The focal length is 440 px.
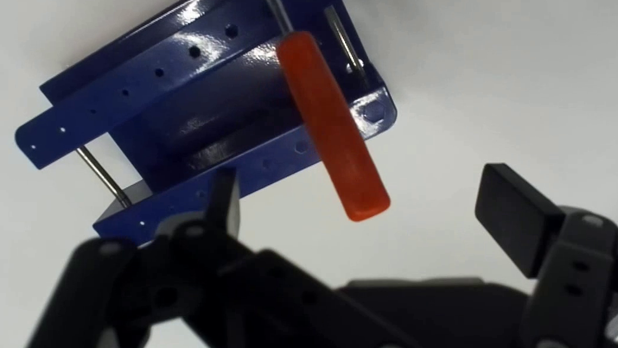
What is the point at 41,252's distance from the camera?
0.393 m

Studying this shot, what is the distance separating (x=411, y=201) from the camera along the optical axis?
35.5 cm

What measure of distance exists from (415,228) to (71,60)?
300mm

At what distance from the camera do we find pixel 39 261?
39.7cm

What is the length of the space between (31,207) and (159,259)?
0.339 meters

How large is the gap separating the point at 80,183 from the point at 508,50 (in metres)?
0.349

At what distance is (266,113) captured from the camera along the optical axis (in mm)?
309

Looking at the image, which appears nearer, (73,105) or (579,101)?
(73,105)

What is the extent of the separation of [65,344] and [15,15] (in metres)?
0.324

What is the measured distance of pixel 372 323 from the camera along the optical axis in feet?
0.247

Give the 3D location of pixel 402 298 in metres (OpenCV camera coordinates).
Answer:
(0.019, 0.026, 0.091)

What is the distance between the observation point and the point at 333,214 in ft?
1.192

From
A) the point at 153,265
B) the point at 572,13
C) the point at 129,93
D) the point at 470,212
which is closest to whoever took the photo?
the point at 153,265

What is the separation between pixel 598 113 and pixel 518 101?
0.057m

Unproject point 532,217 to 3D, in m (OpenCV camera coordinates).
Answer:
(0.065, 0.012, 0.128)

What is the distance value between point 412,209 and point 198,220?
0.881ft

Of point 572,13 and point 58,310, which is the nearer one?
point 58,310

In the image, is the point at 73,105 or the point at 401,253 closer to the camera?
the point at 73,105

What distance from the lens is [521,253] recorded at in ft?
0.447

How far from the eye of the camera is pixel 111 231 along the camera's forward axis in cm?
28.2

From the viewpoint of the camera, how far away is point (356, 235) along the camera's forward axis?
37.0 cm

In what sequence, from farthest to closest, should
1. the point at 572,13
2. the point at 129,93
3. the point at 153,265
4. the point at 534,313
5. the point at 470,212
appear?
1. the point at 470,212
2. the point at 572,13
3. the point at 129,93
4. the point at 153,265
5. the point at 534,313

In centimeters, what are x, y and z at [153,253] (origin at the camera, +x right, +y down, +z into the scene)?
(-3.9, 2.0, 10.8)
